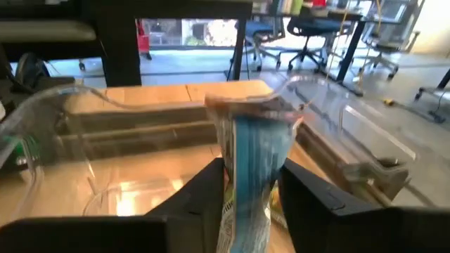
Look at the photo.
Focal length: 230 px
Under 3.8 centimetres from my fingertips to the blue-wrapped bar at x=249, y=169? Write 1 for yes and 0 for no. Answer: 1
